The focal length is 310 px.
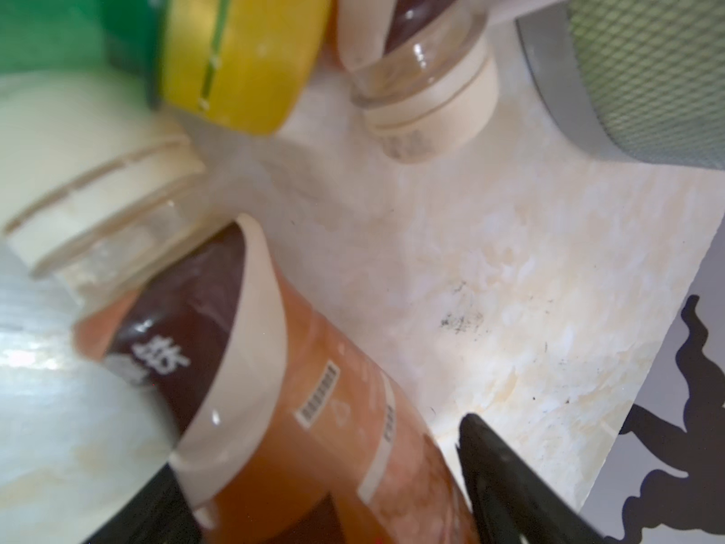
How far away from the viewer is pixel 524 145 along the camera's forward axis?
5.00 inches

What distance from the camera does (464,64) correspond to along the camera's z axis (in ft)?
0.209

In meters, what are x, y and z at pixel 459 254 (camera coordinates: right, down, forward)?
(0.039, -0.007, 0.127)

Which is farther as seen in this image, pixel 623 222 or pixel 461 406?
pixel 623 222

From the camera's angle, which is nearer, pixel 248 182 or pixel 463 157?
pixel 248 182

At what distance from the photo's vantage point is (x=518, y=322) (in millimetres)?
164

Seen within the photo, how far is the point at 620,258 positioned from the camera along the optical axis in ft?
0.655

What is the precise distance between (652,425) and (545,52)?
0.390 m

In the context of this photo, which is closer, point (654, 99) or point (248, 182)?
point (248, 182)

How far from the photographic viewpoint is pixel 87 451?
79mm

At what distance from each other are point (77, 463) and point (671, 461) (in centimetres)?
46.6

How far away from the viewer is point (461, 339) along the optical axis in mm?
145

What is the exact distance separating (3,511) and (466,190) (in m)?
0.163

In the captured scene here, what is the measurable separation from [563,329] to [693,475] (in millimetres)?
266

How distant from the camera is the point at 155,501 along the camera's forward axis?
63mm

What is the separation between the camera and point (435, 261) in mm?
122

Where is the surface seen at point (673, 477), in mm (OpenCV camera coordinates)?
(296, 183, 324)

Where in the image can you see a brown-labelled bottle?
(318, 376)
